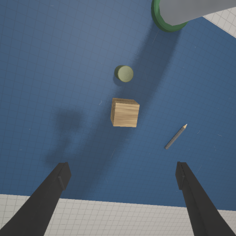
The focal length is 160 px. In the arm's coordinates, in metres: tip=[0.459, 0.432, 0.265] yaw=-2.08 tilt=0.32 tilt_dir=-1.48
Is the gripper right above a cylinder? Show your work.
Cylinder: at (124, 73)
Going straight down, the gripper lands at: (100, 97)
Error right in the picture ≈ 0.047 m
Error up in the picture ≈ 0.057 m
Picture right, in the arm's axes = (cos(yaw), sin(yaw)) = (cos(-2.08), sin(-2.08)) = (-0.487, -0.873)
Picture up, in the arm's axes = (-sin(yaw), cos(yaw)) = (0.873, -0.487)
Move = error right * picture right + error up * picture up = 0.047 * (-0.487, -0.873) + 0.057 * (0.873, -0.487) = (0.027, -0.069) m
New position = tip + move = (0.459, 0.432) + (0.027, -0.069) = (0.486, 0.363) m
Distance to move = sqrt(0.027^2 + (-0.069)^2) = 0.074 m
Lined up (within 0.02 m)? 0.074 >= 0.02, so no
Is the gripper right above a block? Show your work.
Block: at (124, 112)
Going straight down, the gripper lands at: (100, 97)
Error right in the picture ≈ 0.045 m
Error up in the picture ≈ -0.025 m
Picture right, in the arm's axes = (cos(yaw), sin(yaw)) = (cos(-2.08), sin(-2.08)) = (-0.487, -0.873)
Picture up, in the arm's axes = (-sin(yaw), cos(yaw)) = (0.873, -0.487)
Move = error right * picture right + error up * picture up = 0.045 * (-0.487, -0.873) + (-0.025) * (0.873, -0.487) = (-0.044, -0.027) m
New position = tip + move = (0.459, 0.432) + (-0.044, -0.027) = (0.415, 0.405) m
Distance to move = sqrt((-0.044)^2 + (-0.027)^2) = 0.052 m
Lined up (within 0.02 m)? 0.052 >= 0.02, so no
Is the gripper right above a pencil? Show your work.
Pencil: at (175, 137)
Going straight down, the gripper lands at: (100, 97)
Error right in the picture ≈ 0.199 m
Error up in the picture ≈ -0.126 m
Picture right, in the arm's axes = (cos(yaw), sin(yaw)) = (cos(-2.08), sin(-2.08)) = (-0.487, -0.873)
Picture up, in the arm's axes = (-sin(yaw), cos(yaw)) = (0.873, -0.487)
Move = error right * picture right + error up * picture up = 0.199 * (-0.487, -0.873) + (-0.126) * (0.873, -0.487) = (-0.207, -0.112) m
New position = tip + move = (0.459, 0.432) + (-0.207, -0.112) = (0.252, 0.320) m
Distance to move = sqrt((-0.207)^2 + (-0.112)^2) = 0.235 m
Lined up (within 0.02 m)? 0.235 >= 0.02, so no
